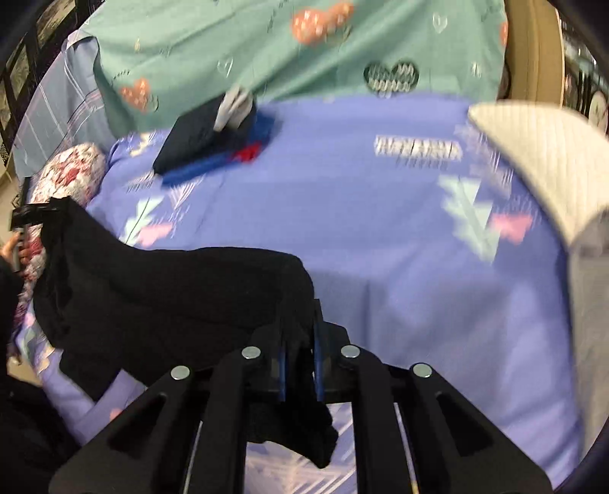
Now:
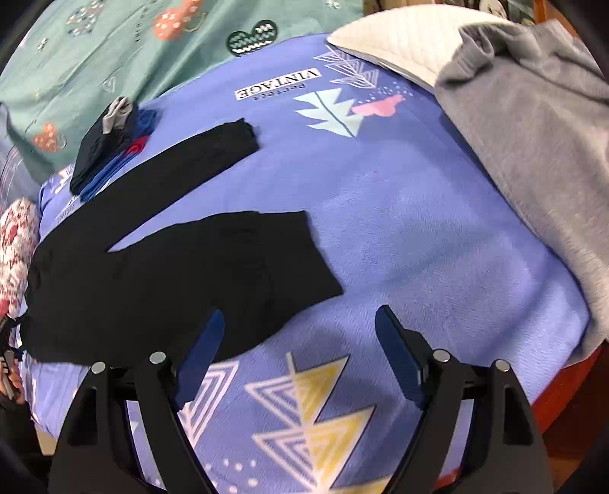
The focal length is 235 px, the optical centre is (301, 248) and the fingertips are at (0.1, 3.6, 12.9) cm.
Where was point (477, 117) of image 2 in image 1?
[588, 290]
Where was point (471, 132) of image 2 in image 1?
[580, 301]
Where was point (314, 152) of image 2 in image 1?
[456, 267]
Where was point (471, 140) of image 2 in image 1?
[576, 308]
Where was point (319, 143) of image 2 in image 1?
[461, 256]
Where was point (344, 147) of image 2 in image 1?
[483, 272]
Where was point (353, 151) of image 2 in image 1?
[490, 280]
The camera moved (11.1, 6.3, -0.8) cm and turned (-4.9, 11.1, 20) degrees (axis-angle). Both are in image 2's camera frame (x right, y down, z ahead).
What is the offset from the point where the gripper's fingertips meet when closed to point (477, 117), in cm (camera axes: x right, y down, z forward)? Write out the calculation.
Same point in image 1: (588, 290)
Lens distortion: too large to triangulate
Depth by eye ≈ 16.0 cm
Right of the camera ≈ 17.9 cm
Down from the camera ≈ -13.4 cm
Offset = (right, down, depth) − fingertips = (17.9, -13.4, 16.0) − (0.1, 3.6, 12.9) = (17.8, -17.0, 3.1) cm
Is that point where the fingertips would close? no
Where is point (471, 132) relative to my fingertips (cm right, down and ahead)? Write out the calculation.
Same point in image 1: (580, 301)
Lens distortion: too large to triangulate
Depth by eye ≈ 17.2 cm
Right of the camera ≈ 17.6 cm
Down from the camera ≈ -12.0 cm
Offset = (right, down, depth) − fingertips = (17.6, -12.0, 17.2) − (0.1, 3.6, 12.9) = (17.5, -15.6, 4.3) cm
Is that point where the fingertips would close? no
